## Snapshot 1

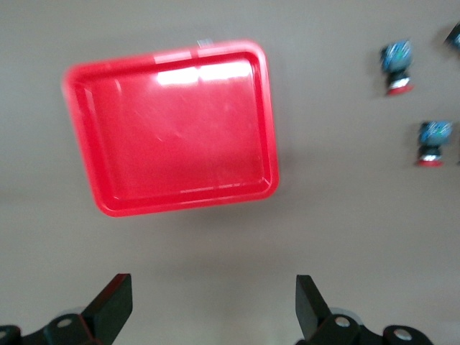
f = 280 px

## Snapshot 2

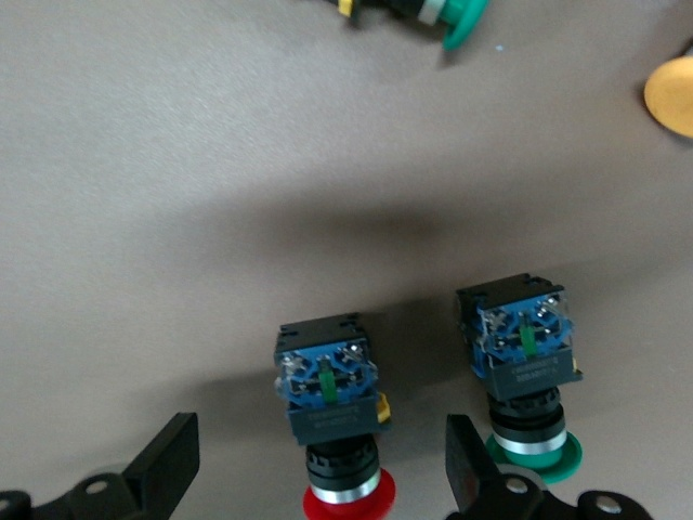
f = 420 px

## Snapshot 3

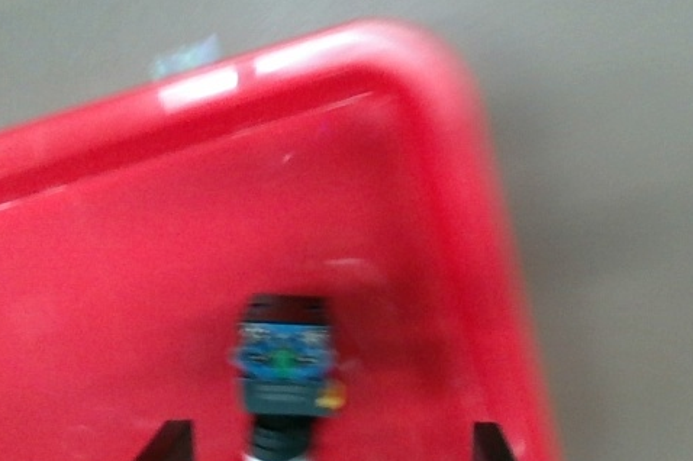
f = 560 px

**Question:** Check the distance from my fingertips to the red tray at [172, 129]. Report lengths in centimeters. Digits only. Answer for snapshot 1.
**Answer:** 37.5

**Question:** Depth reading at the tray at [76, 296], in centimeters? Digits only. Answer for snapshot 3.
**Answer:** 23.1

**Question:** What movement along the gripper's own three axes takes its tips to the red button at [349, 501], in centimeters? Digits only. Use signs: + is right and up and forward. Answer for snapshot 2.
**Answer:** (1.0, -3.2, -0.1)

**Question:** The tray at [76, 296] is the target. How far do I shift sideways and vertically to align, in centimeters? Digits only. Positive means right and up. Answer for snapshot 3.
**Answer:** (-11.1, 2.8)

